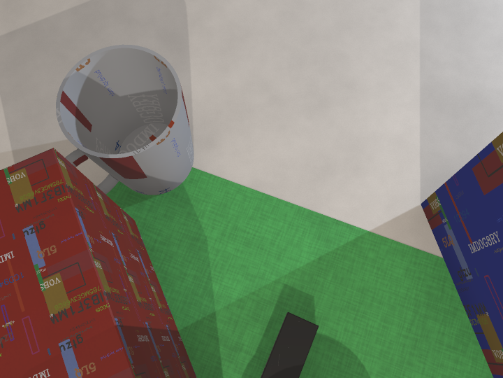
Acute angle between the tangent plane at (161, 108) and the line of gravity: 5 deg
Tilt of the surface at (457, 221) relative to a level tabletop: 90 deg
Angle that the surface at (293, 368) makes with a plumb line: 90 deg
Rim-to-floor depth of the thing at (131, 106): 107 mm
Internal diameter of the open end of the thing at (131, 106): 82 mm
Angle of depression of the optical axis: 72 deg
